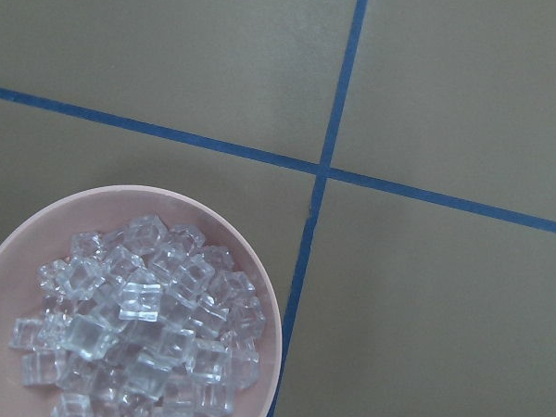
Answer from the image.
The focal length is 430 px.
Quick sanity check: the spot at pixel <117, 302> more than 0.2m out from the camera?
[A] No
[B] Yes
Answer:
B
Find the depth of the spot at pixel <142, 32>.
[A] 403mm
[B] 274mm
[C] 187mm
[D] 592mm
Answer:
A
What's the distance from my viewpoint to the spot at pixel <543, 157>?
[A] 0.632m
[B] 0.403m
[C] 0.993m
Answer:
B
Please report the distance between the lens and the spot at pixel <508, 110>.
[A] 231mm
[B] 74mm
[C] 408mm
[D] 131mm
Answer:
C
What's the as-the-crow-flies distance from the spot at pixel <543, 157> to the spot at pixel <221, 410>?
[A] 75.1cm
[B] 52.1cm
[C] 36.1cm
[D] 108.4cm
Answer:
C
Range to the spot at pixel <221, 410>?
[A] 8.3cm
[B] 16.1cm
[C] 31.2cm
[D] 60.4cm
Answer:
C
